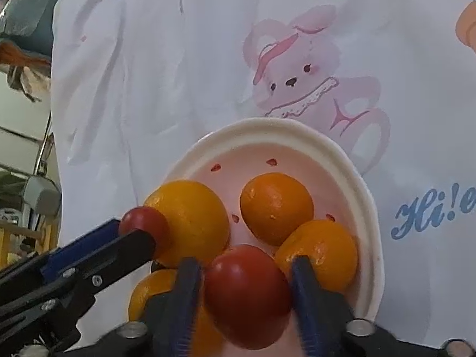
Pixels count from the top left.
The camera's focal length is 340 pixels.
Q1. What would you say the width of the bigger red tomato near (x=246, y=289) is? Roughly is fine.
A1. The bigger red tomato near (x=246, y=289): about 3 centimeters.

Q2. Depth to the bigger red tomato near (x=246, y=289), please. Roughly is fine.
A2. It's roughly 10 centimeters from the lens.

